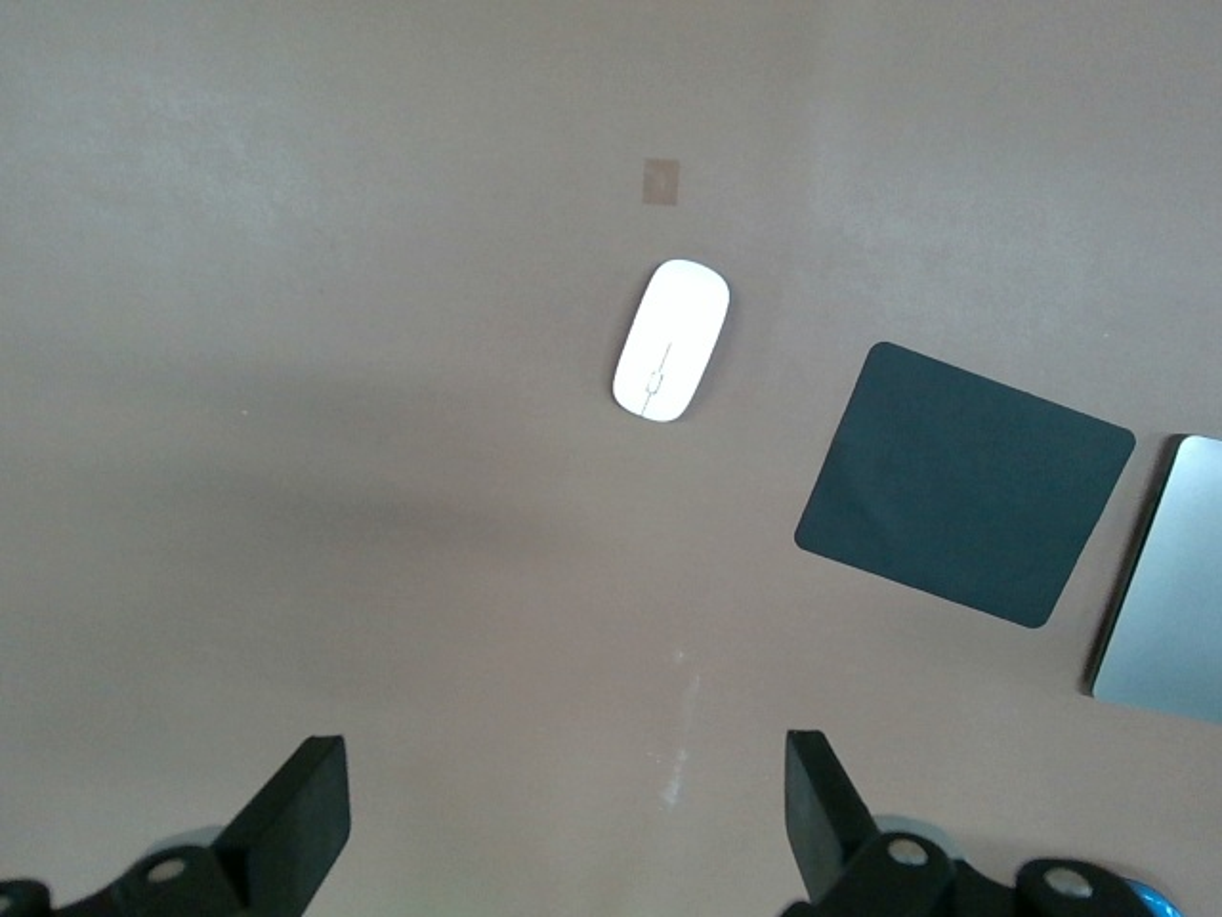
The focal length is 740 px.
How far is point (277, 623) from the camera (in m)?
0.583
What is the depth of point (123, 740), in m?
0.609
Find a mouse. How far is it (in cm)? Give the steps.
Location: (680, 314)
Opposite edges: (641, 417), (701, 264)
Size in pixels = √((701 - 641)² + (417 - 264)²) = 164 px
Actual size ≈ 11.4 cm
Depth = focal length · actual size / size in pixels = 740 · 11.4 / 164 = 51.4 cm
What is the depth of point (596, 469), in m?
0.549
